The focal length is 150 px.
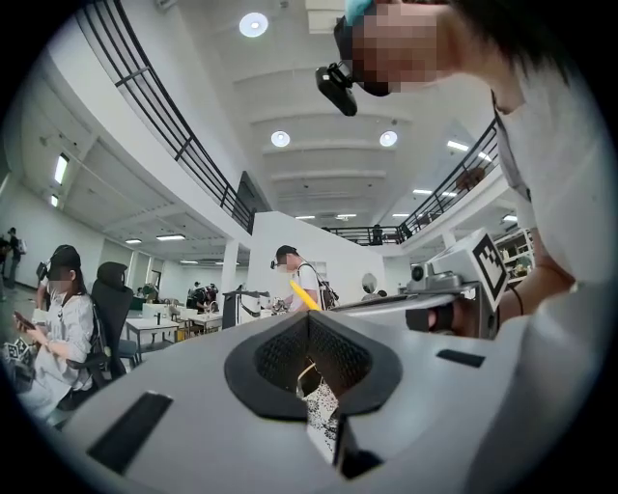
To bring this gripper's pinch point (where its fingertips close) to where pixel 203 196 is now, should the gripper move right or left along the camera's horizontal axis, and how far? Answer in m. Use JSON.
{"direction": "left", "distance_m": 1.924}

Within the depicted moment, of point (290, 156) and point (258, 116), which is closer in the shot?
point (258, 116)

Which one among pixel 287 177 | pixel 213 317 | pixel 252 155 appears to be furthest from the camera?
pixel 287 177

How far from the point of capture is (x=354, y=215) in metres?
8.103

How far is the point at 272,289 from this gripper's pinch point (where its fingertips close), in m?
3.963

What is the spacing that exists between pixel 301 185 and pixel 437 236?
223.64 inches

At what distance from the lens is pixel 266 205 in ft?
21.475

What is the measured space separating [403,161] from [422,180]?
1.672 metres

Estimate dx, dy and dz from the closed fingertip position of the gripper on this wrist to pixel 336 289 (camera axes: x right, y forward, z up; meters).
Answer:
(0.747, 3.612, -1.150)

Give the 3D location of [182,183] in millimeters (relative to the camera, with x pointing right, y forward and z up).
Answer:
(-1964, 1752, 953)

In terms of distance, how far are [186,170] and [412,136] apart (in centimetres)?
666.5

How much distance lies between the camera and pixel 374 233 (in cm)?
602.6

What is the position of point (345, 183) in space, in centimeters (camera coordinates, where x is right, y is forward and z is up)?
(168.5, 620.7, 276.8)

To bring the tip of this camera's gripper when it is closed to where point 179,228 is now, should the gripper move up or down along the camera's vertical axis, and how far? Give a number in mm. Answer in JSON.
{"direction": "up", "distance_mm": 493}

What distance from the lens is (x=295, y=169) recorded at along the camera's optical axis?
5.565m

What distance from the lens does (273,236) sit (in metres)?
4.303

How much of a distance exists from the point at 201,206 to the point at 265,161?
387.6 centimetres

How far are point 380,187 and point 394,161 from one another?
1.476 m

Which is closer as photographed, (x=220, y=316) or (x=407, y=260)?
(x=220, y=316)

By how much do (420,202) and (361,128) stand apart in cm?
537.8

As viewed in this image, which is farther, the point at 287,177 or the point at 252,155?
the point at 287,177

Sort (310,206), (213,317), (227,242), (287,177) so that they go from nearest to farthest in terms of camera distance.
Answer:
(213,317) < (227,242) < (287,177) < (310,206)

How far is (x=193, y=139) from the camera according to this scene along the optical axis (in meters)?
1.947

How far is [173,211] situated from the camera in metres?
2.162

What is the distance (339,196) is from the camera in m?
6.924

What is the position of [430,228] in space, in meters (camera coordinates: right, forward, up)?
(3.930, 3.868, 0.532)

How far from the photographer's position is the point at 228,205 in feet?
11.796
